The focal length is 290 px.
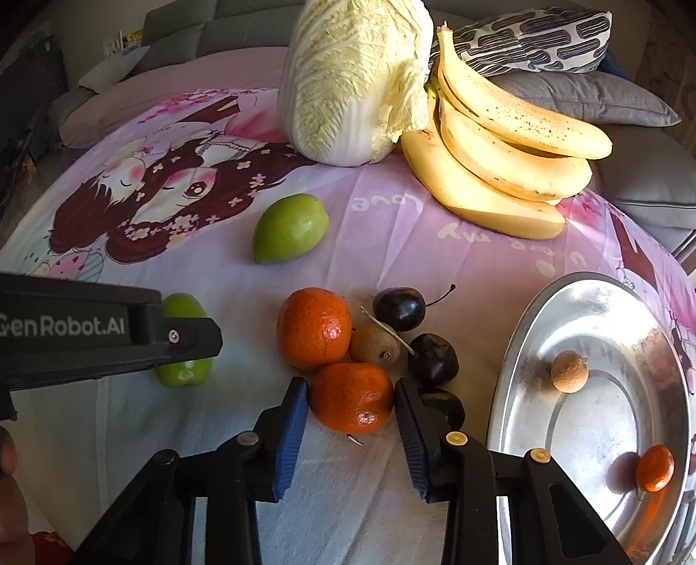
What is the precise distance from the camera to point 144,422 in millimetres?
115

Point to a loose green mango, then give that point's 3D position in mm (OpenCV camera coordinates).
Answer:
[290,227], at (-34, -33, 164)

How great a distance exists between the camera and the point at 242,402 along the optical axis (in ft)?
0.421

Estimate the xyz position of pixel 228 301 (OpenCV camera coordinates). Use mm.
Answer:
(-72, 10, 162)

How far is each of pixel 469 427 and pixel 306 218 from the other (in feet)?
0.488

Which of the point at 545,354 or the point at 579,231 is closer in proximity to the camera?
the point at 545,354

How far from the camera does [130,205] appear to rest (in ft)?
0.721

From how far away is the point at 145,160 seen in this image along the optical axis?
0.251m

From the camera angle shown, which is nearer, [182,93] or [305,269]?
[305,269]

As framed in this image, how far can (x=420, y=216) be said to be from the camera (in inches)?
8.17

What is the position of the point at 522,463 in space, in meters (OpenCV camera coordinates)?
(0.053, 0.053, 0.061)

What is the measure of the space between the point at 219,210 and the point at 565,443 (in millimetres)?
297

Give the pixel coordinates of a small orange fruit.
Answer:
[653, 467]

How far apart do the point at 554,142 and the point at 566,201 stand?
0.126 metres

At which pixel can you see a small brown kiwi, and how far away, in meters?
[374, 346], 0.132 meters

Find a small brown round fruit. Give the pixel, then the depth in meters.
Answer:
(569, 370), 0.122 meters

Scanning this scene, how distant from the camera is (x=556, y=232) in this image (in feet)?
0.676

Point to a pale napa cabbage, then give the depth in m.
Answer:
(356,69), 0.146 m

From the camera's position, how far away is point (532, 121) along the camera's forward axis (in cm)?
16.0

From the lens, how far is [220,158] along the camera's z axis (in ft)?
0.825

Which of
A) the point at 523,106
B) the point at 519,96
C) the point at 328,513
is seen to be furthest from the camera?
the point at 519,96

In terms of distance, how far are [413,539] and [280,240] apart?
0.176m
